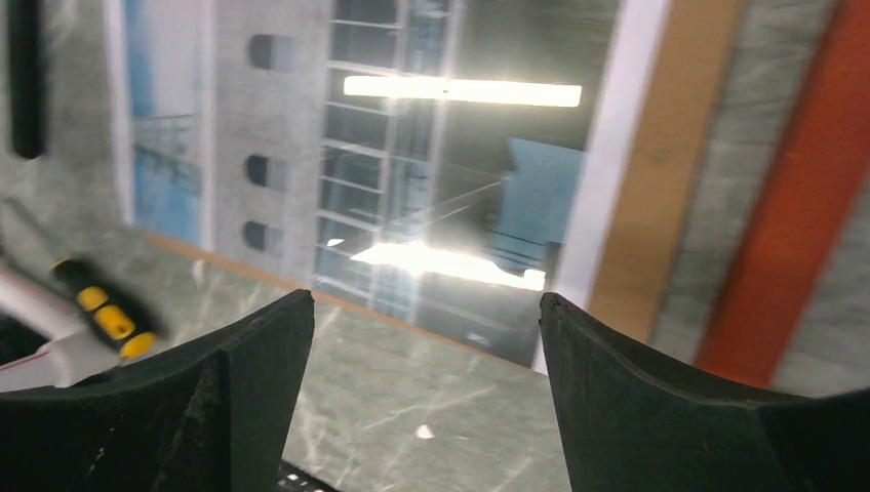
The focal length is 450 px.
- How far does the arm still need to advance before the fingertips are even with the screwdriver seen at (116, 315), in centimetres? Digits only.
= 7.6
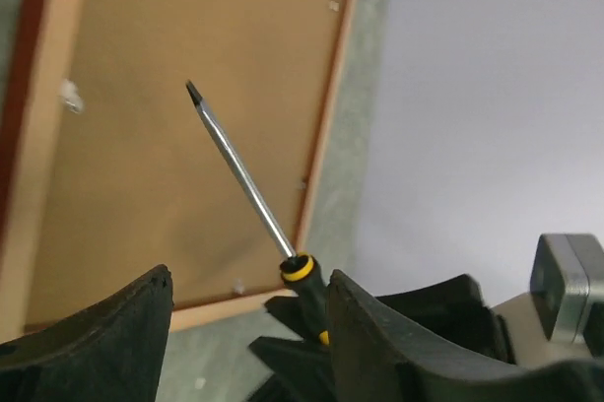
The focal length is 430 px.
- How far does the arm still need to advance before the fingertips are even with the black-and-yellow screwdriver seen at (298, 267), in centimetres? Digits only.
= 3.6
